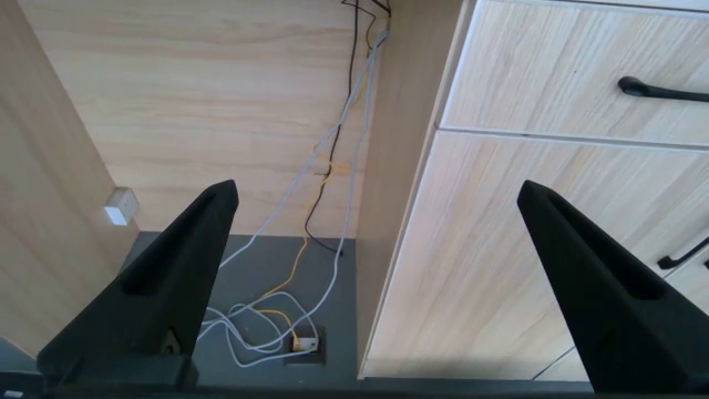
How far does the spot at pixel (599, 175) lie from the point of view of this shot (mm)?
~430 mm.
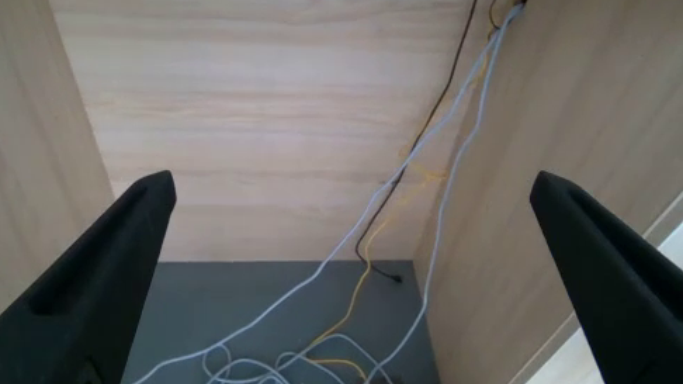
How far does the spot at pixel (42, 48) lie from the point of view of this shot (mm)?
~739 mm.
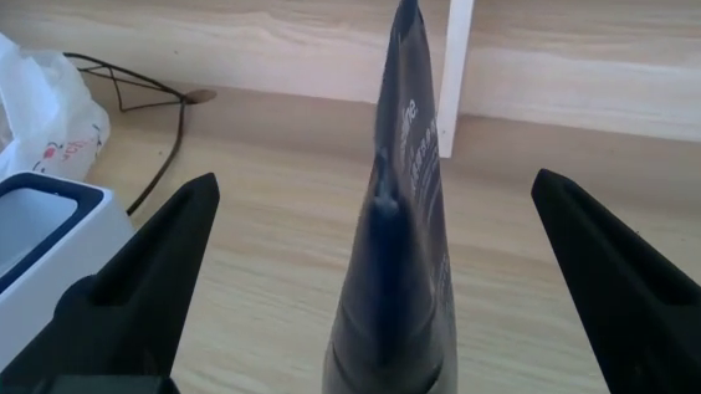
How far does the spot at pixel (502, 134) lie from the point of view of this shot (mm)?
~437 mm.
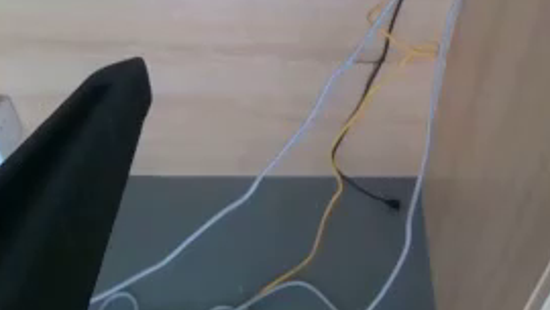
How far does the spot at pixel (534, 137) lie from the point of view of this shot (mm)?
~674 mm.
